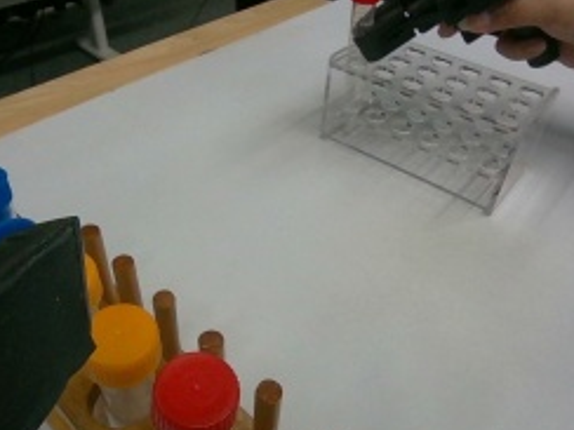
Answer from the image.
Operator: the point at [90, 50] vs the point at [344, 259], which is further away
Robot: the point at [90, 50]
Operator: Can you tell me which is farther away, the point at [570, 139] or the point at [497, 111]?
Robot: the point at [570, 139]
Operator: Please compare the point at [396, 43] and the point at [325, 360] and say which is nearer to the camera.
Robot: the point at [325, 360]
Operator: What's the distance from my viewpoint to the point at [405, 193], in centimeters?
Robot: 38.8 centimetres
